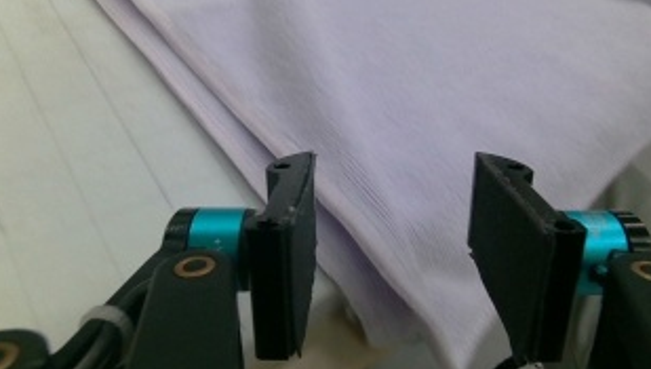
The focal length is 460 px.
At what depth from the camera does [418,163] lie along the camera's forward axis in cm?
16.8

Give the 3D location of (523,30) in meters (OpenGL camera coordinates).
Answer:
(0.112, 0.087, -0.250)

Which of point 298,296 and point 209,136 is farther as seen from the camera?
point 209,136

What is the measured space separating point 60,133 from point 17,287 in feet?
0.172

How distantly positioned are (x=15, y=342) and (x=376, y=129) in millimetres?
135

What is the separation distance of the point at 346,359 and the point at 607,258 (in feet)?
0.247

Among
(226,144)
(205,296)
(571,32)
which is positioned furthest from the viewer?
(571,32)

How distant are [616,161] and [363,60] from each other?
0.403ft

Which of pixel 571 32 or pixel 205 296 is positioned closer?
pixel 205 296

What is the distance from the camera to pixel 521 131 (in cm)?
19.2

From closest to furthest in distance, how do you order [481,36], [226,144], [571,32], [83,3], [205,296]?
[205,296], [226,144], [83,3], [481,36], [571,32]

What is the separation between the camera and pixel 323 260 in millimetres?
127

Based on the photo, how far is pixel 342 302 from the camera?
126 millimetres

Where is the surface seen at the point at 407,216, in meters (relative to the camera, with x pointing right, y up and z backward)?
(0.027, -0.010, -0.147)

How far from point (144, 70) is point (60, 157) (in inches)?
1.93

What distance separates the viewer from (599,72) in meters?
0.238

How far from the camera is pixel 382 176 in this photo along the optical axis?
158mm

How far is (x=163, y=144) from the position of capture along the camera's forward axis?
0.154 m

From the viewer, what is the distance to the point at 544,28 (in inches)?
10.07

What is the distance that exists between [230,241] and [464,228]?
0.095 metres

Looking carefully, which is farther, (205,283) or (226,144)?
(226,144)

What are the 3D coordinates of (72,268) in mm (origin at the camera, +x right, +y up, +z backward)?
(-65, -22, -122)

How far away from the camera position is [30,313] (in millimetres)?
113
